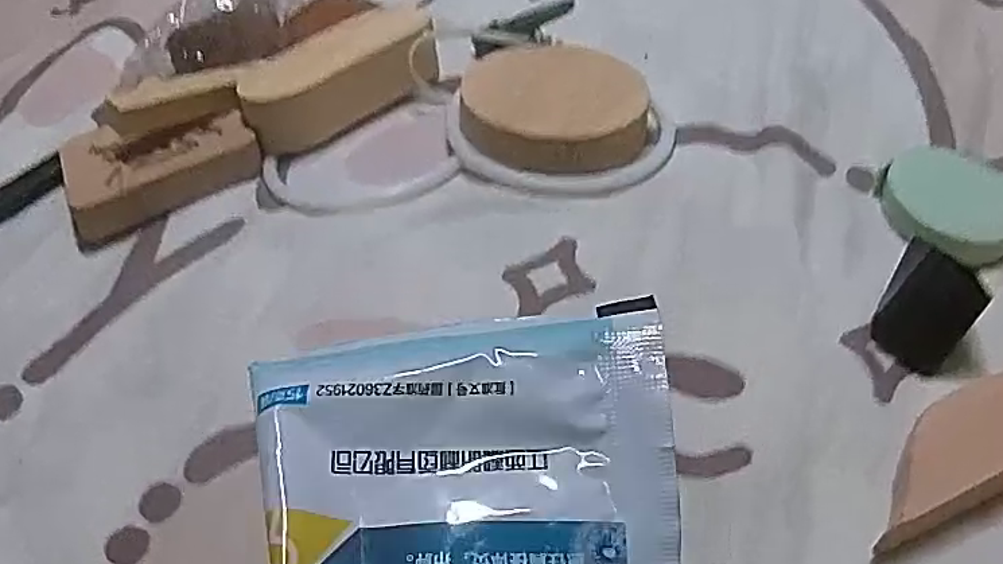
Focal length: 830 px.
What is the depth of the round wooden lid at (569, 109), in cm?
28.1
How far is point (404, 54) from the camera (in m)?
0.30
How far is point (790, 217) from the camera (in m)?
0.25
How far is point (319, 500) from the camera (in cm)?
11.6
